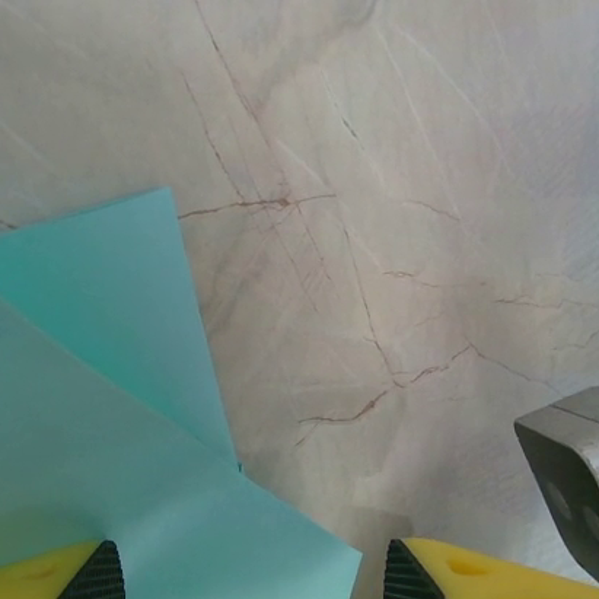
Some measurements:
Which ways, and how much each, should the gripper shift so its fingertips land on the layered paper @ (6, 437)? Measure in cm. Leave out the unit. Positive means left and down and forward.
[3, -3, 0]
